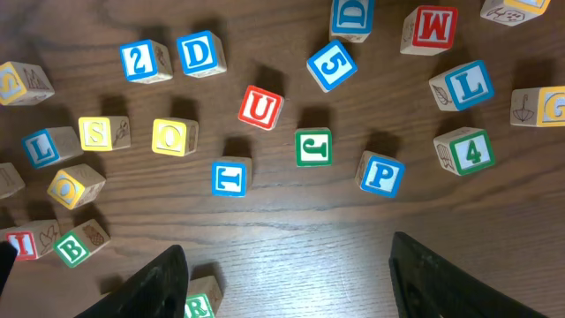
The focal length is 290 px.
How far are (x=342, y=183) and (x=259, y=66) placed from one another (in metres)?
0.133

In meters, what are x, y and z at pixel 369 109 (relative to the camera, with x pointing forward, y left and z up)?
(0.259, -0.081, 0.043)

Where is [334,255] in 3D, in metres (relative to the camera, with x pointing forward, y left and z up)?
(0.285, -0.054, -0.098)

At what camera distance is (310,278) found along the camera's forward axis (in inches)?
11.51

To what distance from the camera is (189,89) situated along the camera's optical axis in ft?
0.889

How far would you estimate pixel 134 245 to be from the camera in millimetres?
304

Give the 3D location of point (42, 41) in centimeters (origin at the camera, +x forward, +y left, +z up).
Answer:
(27.6, 23.1, 11.3)

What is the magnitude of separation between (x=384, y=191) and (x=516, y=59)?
0.158 meters

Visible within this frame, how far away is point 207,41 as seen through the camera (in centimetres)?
23.3

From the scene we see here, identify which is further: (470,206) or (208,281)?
(208,281)

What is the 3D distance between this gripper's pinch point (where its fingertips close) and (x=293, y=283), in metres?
0.222

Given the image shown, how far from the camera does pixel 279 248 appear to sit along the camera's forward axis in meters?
0.290

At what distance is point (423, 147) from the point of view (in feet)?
0.852

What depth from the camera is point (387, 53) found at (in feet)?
0.818

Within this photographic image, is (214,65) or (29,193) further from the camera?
(29,193)

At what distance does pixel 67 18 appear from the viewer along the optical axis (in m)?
0.271

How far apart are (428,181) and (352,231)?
85 mm

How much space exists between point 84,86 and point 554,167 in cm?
44.5

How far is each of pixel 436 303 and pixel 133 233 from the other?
1.007 ft

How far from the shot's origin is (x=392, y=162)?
0.235 metres

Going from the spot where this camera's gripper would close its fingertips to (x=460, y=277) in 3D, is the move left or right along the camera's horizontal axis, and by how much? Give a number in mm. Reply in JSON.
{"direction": "right", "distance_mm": 41}

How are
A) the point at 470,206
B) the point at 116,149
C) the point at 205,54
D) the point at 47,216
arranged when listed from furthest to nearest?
1. the point at 47,216
2. the point at 116,149
3. the point at 470,206
4. the point at 205,54

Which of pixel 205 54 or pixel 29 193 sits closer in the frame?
pixel 205 54

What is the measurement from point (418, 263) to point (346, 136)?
19.8cm

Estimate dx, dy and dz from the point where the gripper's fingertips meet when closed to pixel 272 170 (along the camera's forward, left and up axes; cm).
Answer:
(18.2, 0.7, 2.3)

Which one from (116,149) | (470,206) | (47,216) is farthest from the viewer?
(47,216)

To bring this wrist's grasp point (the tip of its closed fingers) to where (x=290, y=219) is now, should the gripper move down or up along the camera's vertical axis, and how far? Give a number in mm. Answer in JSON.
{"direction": "down", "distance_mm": 26}
